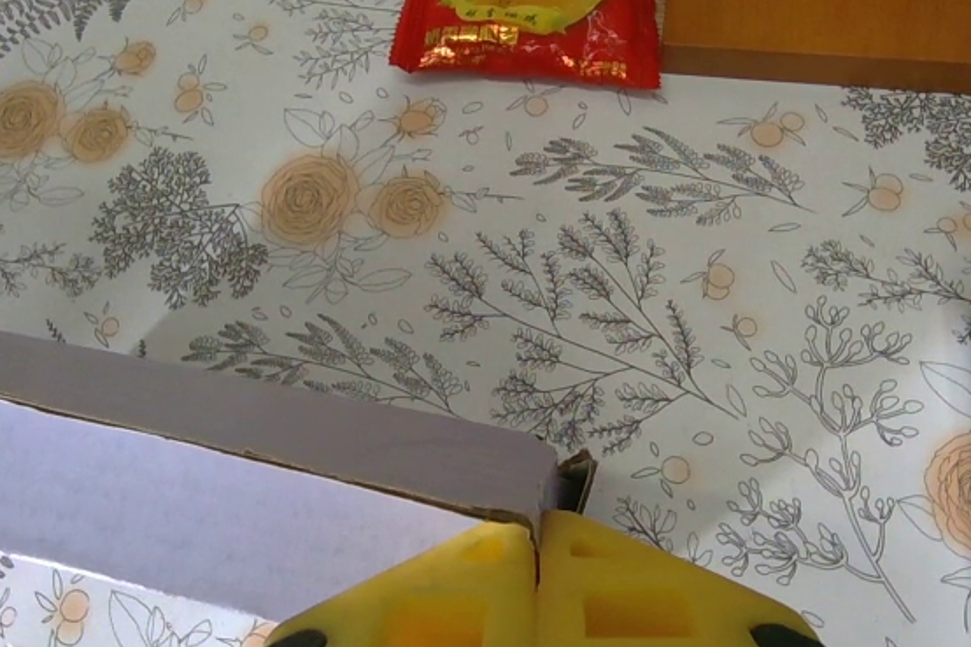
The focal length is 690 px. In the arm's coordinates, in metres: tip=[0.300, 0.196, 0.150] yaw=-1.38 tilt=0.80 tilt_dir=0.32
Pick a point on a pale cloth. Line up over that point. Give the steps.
Pale cloth: pixel (488, 311)
Spot straight below the gripper: (587, 547)
Offset right in the image ~ -0.032 m
Offset up in the image ~ 0.081 m
Image right, in the arm's axes = (cos(yaw), sin(yaw)) = (cos(-1.38), sin(-1.38)) = (0.190, -0.982)
Image up, in the arm's axes = (-sin(yaw), cos(yaw)) = (0.982, 0.190)
Move = offset right * image right + offset up * image up = -0.032 * (0.190, -0.982) + 0.081 * (0.982, 0.190) = (0.073, 0.047) m
New position = tip + move = (0.300, 0.196) + (0.073, 0.047) = (0.373, 0.243) m
Distance to move = sqrt(0.073**2 + 0.047**2) = 0.087 m
Lined up before moving (within 0.02 m)? 0.087 >= 0.02, so no
